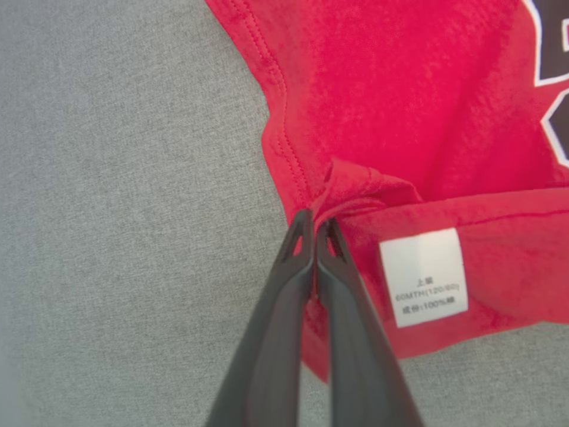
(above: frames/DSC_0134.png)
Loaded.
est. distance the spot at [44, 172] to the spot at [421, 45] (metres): 0.259
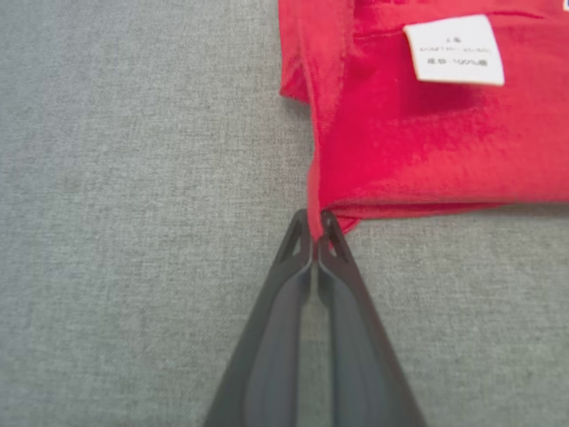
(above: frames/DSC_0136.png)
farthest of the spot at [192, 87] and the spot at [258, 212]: spot at [192, 87]
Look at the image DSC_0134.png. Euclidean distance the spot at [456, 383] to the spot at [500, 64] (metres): 0.166
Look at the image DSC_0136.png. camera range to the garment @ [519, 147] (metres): 0.098
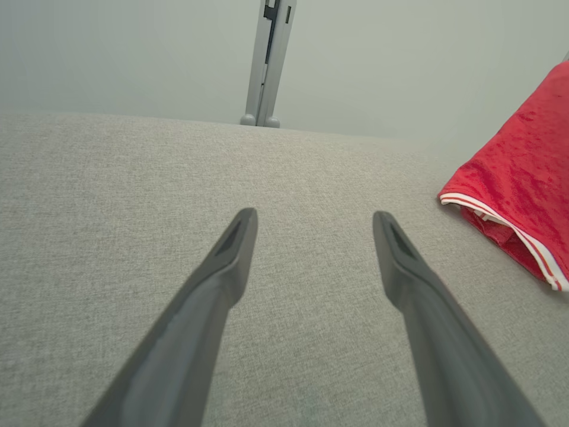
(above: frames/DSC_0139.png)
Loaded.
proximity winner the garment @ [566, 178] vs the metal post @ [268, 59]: garment
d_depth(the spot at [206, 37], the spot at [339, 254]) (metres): 0.396
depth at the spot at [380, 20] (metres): 0.705
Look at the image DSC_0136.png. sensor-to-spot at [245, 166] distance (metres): 0.112
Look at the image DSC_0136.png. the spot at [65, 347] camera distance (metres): 0.103
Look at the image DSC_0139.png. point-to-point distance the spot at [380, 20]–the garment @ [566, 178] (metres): 0.627
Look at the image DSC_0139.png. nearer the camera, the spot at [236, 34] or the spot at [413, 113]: spot at [236, 34]
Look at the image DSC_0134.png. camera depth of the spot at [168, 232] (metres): 0.181
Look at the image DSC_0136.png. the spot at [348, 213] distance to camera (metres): 0.102
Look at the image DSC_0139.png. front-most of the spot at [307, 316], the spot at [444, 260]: spot at [307, 316]
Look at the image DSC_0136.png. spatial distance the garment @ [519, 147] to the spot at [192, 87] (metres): 0.134
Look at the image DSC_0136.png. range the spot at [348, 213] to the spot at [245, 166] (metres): 0.043
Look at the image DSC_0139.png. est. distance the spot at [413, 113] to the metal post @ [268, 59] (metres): 0.512
